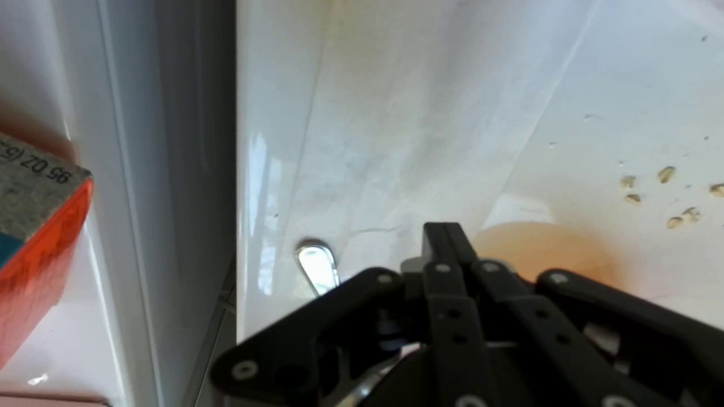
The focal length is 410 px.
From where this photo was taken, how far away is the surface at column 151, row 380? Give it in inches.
Around 12.6 in.
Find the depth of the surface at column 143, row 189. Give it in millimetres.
252 mm.
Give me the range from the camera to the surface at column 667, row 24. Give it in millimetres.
Estimated at 157 mm.
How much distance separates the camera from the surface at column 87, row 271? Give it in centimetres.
Around 21.6 cm.
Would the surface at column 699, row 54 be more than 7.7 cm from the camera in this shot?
Yes
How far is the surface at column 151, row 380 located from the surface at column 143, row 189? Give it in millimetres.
It comes to 162 mm.
